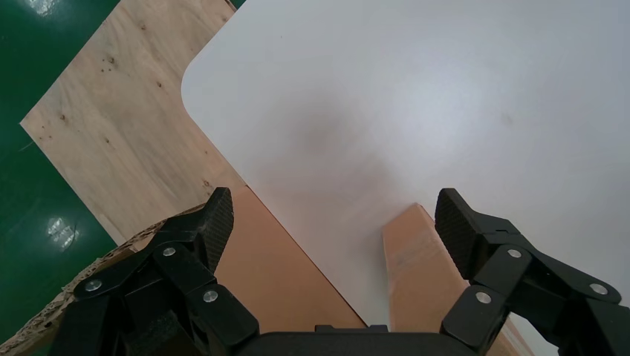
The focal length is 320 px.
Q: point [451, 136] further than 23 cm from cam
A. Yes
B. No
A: A
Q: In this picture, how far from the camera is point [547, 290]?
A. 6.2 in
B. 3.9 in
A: B
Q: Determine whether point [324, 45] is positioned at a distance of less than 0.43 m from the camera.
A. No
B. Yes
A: B
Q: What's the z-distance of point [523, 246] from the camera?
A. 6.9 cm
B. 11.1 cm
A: B
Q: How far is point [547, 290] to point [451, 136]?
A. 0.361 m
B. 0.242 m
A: B
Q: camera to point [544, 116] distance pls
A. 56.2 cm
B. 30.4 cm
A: B
